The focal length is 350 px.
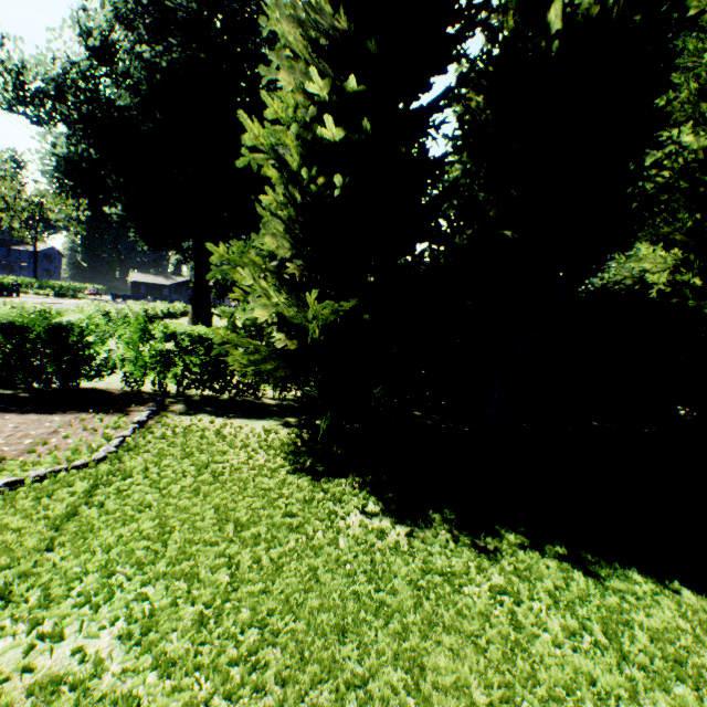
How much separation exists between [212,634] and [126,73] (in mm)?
23009

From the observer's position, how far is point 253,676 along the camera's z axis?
2.44m

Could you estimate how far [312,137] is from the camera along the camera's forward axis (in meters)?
5.79

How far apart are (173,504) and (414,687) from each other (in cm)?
319

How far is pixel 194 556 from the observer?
3439 mm

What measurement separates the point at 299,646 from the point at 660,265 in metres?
11.9

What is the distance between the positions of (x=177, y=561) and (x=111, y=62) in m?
22.0

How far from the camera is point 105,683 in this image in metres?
2.30

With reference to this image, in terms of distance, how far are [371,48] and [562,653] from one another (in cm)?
757

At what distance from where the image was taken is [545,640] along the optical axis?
9.53 ft

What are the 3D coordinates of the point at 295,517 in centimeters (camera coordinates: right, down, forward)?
(-71, 200, 431)

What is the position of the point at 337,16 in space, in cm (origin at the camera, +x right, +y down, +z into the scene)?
(-25, -524, 549)

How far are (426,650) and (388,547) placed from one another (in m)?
1.16

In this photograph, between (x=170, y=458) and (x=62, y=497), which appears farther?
(x=170, y=458)

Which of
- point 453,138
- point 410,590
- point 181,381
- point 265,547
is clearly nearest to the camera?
point 410,590

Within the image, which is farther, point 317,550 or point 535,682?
point 317,550

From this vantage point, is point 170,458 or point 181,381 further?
point 181,381

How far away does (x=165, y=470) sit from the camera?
4996mm

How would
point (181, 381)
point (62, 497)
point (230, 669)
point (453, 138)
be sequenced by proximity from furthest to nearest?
1. point (181, 381)
2. point (453, 138)
3. point (62, 497)
4. point (230, 669)

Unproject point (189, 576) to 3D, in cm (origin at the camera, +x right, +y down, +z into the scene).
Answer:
(-148, 201, 319)

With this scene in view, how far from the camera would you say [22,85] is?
53.5 ft

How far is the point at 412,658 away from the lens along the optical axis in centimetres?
262

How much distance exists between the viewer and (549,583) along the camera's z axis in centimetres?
359
